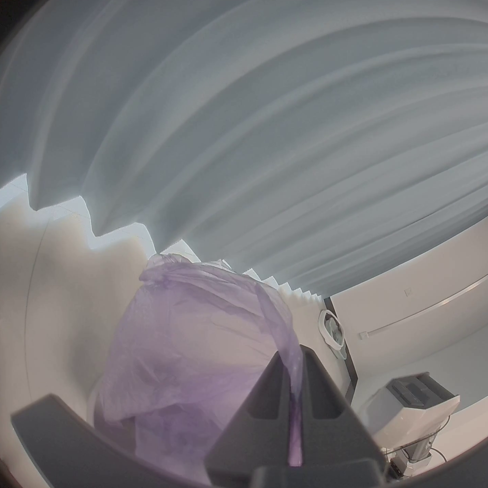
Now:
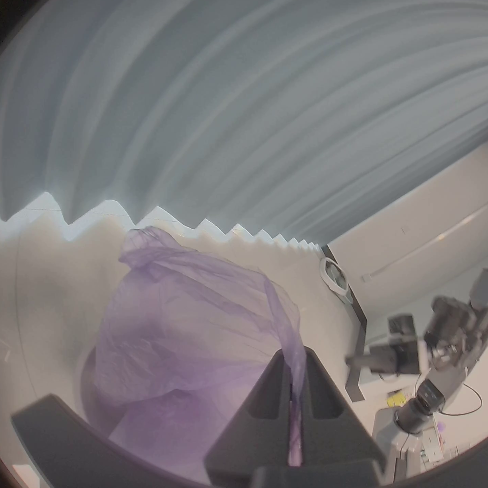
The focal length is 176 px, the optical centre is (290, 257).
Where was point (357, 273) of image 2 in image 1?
[355, 329]
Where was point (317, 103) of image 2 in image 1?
[343, 181]
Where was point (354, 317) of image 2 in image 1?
[345, 373]
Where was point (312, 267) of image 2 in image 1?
[311, 317]
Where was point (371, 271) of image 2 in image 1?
[369, 330]
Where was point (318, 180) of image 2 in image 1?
[331, 242]
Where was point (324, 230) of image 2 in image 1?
[329, 284]
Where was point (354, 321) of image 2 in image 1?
[345, 377]
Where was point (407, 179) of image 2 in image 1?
[415, 246]
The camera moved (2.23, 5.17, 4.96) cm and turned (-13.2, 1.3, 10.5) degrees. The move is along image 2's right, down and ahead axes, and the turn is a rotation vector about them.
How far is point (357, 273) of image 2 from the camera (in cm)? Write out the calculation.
Match in image 1: (355, 329)
Lens distortion: too large to triangulate
Depth by eye ≈ 189.2 cm
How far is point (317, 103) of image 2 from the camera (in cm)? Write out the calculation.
Match in image 1: (343, 181)
Lens distortion: too large to triangulate
Depth by eye ≈ 36.2 cm
